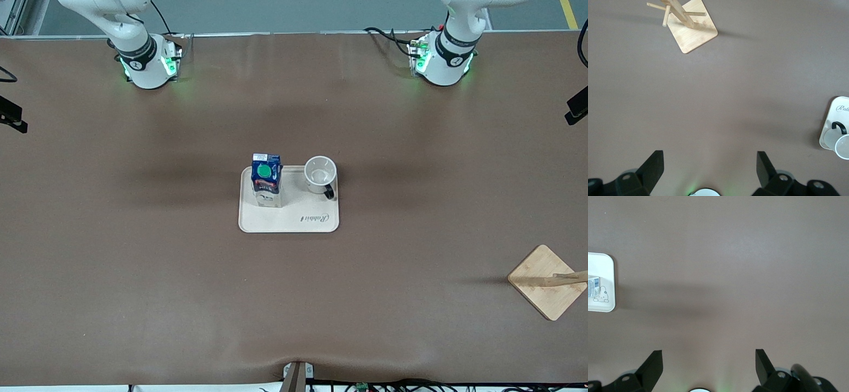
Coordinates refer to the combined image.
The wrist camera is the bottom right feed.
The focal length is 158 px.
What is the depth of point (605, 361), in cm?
65.4
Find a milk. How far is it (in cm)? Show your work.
Position in the image: (591, 286)
Edges: (594, 276), (594, 297)
Apparent span = 297 − 276 = 21 px
Real span ≈ 7.7 cm
Depth = focal length × real span / apparent span = 158 × 7.7 / 21 = 57.9 cm
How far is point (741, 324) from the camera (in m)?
0.618
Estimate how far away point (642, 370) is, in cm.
11.4
